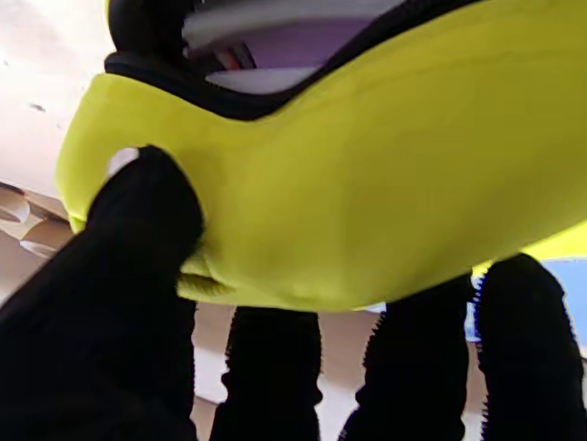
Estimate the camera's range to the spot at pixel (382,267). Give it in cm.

9.2 centimetres.

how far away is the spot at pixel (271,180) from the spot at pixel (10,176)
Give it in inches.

31.5 inches.

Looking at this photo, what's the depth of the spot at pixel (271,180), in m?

0.097 metres.

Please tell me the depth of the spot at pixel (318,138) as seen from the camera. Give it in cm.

9.1 centimetres.

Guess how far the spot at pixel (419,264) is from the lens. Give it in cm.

9.1 centimetres.

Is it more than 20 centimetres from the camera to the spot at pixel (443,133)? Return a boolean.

False

